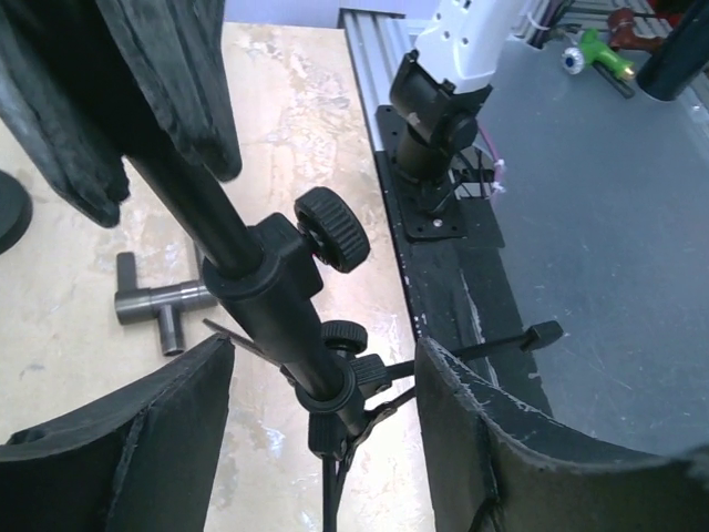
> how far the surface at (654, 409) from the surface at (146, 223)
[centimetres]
About 53.5cm.
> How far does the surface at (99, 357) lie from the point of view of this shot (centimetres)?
About 40.0cm.
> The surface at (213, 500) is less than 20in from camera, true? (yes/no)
Yes.
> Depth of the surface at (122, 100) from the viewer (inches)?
About 2.6in.
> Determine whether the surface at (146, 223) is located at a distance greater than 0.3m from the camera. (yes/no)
Yes.
